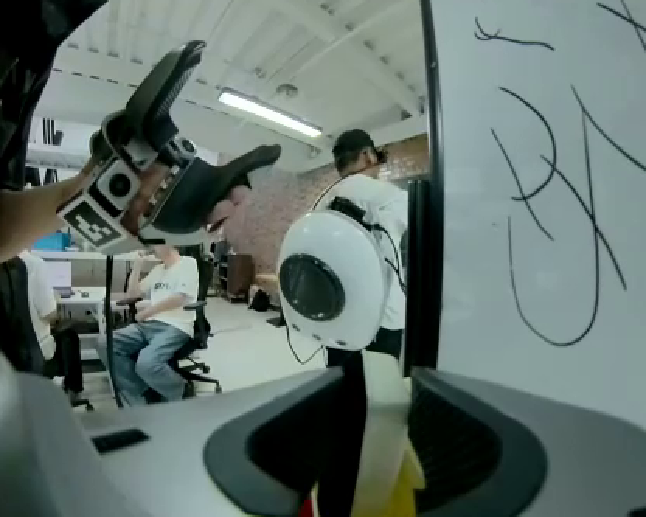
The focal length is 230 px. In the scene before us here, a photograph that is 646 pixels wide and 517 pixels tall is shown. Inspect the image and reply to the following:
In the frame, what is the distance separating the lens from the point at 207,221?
18.8 cm

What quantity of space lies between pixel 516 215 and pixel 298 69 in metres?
2.478

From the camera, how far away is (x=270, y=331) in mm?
3012

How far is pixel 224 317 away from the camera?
3.502 m

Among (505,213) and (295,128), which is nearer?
(505,213)

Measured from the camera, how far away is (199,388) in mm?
1720

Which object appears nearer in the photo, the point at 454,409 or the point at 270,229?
the point at 454,409

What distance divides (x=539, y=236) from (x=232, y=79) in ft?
10.258

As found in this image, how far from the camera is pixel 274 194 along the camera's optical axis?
4.646 metres

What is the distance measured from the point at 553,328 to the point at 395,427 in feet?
0.274

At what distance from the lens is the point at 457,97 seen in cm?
12.8

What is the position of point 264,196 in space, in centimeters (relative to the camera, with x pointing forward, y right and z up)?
(493.9, -125.2, 129.4)

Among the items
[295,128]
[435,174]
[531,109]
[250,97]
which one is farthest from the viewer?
[295,128]

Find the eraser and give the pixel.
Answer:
(365,505)

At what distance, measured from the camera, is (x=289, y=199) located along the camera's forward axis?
4265 millimetres

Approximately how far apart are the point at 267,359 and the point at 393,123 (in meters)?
3.114

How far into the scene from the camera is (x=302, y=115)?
9.632 feet

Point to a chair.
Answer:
(202, 325)

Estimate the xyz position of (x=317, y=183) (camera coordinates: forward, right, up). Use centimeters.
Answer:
(373.2, -11.1, 120.1)
